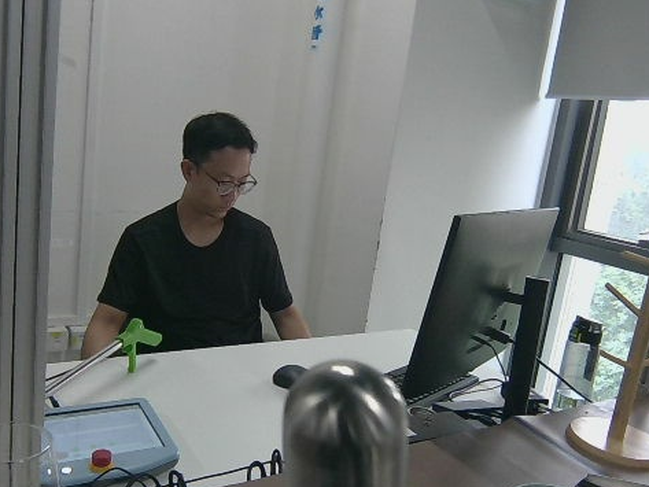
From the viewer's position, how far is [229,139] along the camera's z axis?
1699mm

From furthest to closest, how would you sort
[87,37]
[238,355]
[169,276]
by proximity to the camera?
1. [87,37]
2. [169,276]
3. [238,355]

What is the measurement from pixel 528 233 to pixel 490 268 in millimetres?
172

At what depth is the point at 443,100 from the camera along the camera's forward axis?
2.54 m

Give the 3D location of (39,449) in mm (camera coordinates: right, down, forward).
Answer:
(-222, 160, 481)

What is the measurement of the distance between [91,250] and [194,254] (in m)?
0.96

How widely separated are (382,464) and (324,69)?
8.612 feet

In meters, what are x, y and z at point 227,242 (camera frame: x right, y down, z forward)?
(-0.282, -0.004, 1.837)

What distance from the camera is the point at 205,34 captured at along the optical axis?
265.1 cm

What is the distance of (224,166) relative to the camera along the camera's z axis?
1704mm

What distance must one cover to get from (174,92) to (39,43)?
2.16m

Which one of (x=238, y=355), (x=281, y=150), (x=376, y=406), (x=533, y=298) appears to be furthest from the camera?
(x=281, y=150)

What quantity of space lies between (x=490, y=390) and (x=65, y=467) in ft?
3.13

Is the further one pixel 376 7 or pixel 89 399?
pixel 376 7

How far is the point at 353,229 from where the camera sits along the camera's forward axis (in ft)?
8.50

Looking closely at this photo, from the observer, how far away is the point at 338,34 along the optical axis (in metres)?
2.62

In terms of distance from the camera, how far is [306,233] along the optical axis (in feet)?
9.06

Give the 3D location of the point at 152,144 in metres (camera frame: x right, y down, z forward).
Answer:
(-0.710, -0.409, 2.627)

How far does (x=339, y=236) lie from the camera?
264.9 cm

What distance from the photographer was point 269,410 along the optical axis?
1.24 metres

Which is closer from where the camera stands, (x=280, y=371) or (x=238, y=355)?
(x=280, y=371)

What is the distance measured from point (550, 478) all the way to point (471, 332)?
30.8 cm

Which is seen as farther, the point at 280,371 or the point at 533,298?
the point at 280,371
